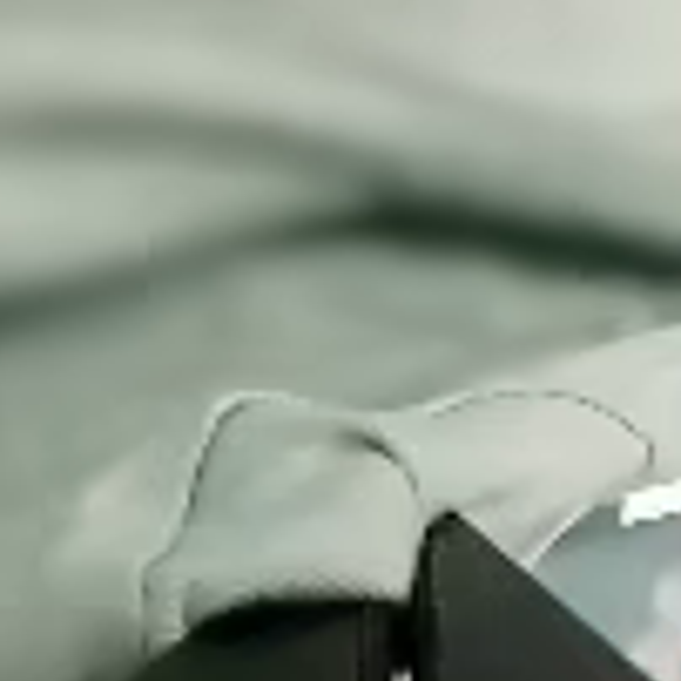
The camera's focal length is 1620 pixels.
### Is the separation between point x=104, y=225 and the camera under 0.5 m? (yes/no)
Yes

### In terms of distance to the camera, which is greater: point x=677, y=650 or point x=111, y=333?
Checking point x=677, y=650 against point x=111, y=333, the farther from the camera turns out to be point x=677, y=650.

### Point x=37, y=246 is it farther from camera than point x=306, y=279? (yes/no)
No

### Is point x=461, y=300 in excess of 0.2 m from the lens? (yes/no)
Yes

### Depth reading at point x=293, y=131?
Point x=293, y=131 is at a depth of 0.285 m.

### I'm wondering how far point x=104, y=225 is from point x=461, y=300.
distance from point x=461, y=300 to point x=104, y=225 is roughly 0.099 m

